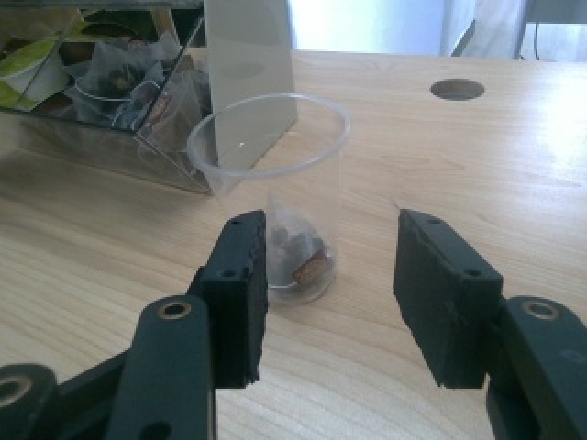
> What's the distance from my viewpoint to pixel (x=457, y=99)? Give it in cm. No need to be exact. Tell me briefly.
The photo places pixel (x=457, y=99) at a depth of 37 cm.
> Depth reading at pixel (x=303, y=420)? Give it in cm. No need to be exact. Use a full sentence.
The estimated depth of pixel (x=303, y=420) from the camera is 17 cm.
> How far into the scene is pixel (x=549, y=129), counting from the camera? Give it in cm. No need to be exact. Tell me briefly.
By my estimate, pixel (x=549, y=129) is 31 cm from the camera.
> How far into the scene is pixel (x=373, y=406), counting from the camera? Give it in cm. No need to be exact. Tell me briefly.
Pixel (x=373, y=406) has a depth from the camera of 17 cm.
> Which has the larger distance to the camera, pixel (x=10, y=263) or pixel (x=558, y=329)? Use a full sentence.
Of pixel (x=10, y=263) and pixel (x=558, y=329), the one with the larger depth is pixel (x=10, y=263).
> In this picture, how far from the camera is pixel (x=487, y=54)? Give it in cm. No need to be exact. Tell me briefly.
The distance between the lens and pixel (x=487, y=54) is 193 cm.
